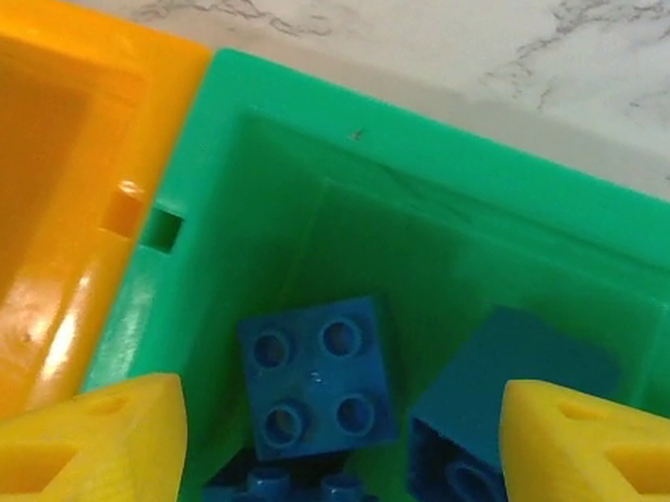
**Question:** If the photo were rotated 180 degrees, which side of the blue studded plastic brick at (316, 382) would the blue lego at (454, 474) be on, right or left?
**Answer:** left

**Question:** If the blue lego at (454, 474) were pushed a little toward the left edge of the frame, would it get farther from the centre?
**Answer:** no

